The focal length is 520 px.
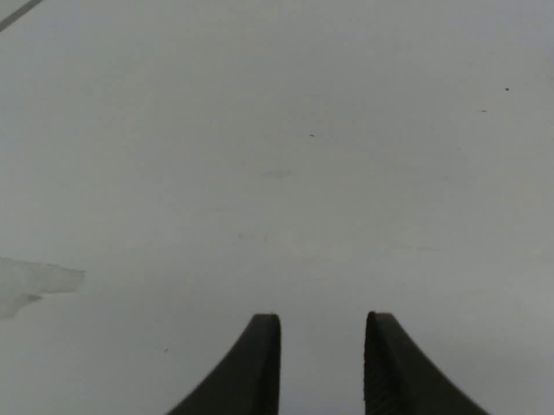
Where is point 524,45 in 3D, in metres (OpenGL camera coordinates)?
(0.250, 0.163, -0.518)

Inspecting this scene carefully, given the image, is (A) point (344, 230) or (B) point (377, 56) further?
(B) point (377, 56)

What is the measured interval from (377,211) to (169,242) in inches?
4.92

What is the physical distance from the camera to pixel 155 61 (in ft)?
1.459

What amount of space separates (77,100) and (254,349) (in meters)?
0.344

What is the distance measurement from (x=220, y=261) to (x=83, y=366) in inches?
3.29

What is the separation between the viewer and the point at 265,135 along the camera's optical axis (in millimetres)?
372

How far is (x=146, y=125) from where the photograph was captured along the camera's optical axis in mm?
372

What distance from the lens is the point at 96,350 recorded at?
0.779 feet

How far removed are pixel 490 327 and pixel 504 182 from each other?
0.417ft

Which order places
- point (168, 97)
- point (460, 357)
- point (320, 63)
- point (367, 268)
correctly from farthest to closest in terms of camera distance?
point (320, 63)
point (168, 97)
point (367, 268)
point (460, 357)

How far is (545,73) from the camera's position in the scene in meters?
0.474

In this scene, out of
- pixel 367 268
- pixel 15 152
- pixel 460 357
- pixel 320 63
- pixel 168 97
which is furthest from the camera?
pixel 320 63

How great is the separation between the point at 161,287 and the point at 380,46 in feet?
1.110

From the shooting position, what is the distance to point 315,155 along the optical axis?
35.8 centimetres

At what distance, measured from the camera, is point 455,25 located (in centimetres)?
54.8

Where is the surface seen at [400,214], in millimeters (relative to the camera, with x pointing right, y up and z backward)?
(76, -4, -317)

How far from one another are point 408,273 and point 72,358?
171mm

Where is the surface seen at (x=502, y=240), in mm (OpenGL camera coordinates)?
(134, -20, -305)

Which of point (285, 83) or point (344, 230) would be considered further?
point (285, 83)

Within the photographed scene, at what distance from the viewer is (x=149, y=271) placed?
0.898 ft

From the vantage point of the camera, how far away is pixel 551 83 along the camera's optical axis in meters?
0.461

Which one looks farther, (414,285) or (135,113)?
(135,113)
